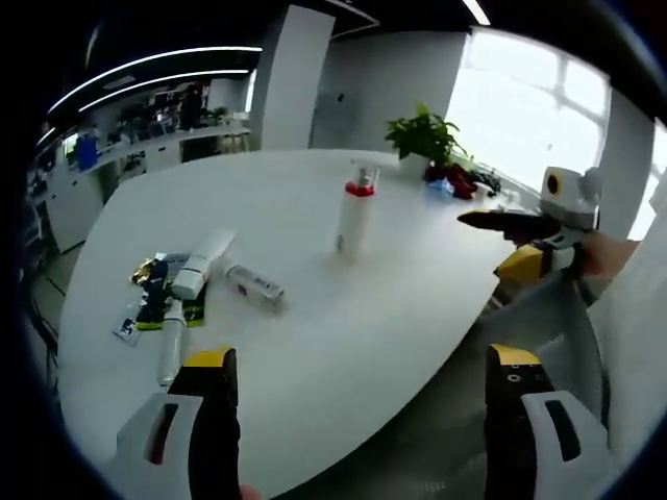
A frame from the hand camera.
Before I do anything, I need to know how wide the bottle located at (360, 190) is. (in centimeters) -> I'd estimate 4.7 cm.
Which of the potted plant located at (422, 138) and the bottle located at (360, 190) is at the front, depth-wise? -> The bottle is nearer the lens.
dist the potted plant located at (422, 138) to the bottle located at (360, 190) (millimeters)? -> It comes to 752 mm.
